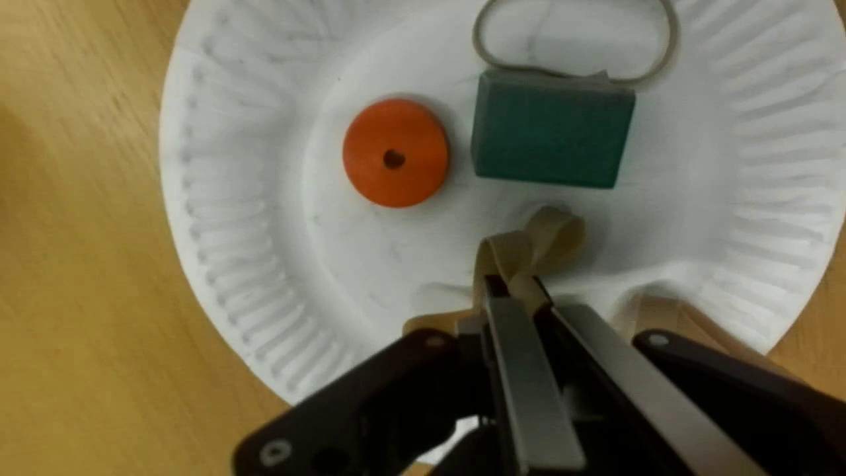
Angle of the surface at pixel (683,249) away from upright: 89 deg
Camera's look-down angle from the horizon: 67 deg
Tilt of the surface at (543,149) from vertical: 86 deg
